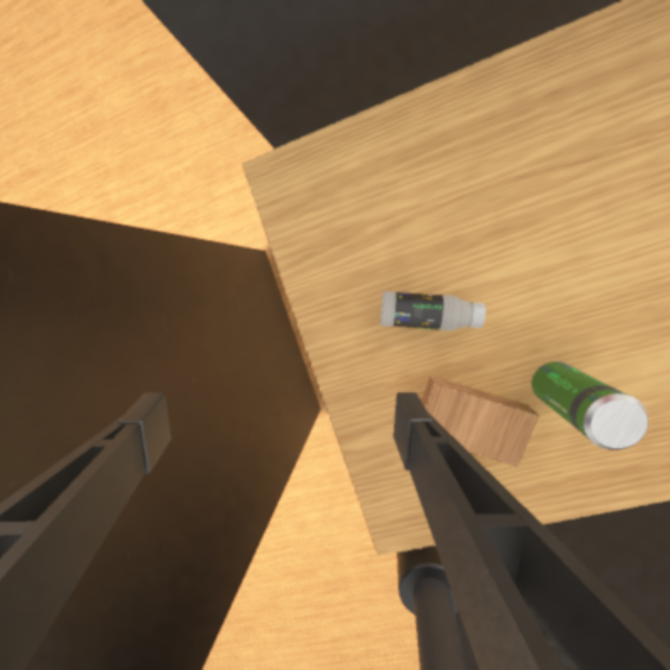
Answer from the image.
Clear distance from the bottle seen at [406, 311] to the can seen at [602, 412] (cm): 9.0
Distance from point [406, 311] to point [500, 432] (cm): 18.1
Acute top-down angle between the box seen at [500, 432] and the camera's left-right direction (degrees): 16
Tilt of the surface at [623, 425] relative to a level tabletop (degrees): 0
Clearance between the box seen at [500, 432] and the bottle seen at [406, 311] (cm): 6.2
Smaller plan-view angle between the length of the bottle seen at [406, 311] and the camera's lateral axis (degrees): 4
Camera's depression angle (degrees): 78
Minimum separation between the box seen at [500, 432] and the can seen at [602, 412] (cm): 1.4
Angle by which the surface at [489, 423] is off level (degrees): 0
